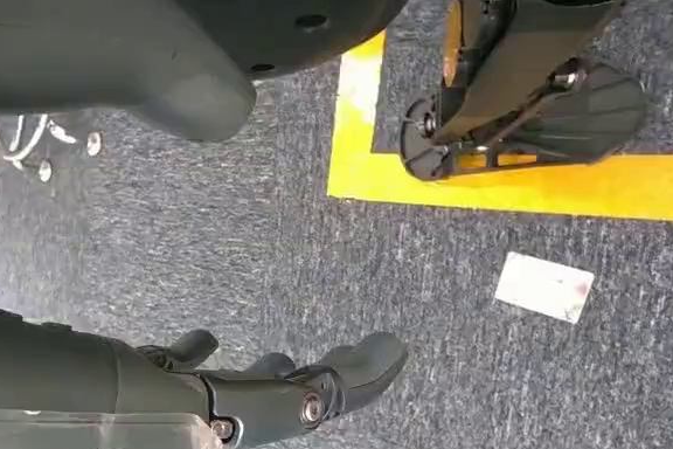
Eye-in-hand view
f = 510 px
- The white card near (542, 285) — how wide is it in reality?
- 5.3 cm.
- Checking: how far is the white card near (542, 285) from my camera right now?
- 52.7 cm.
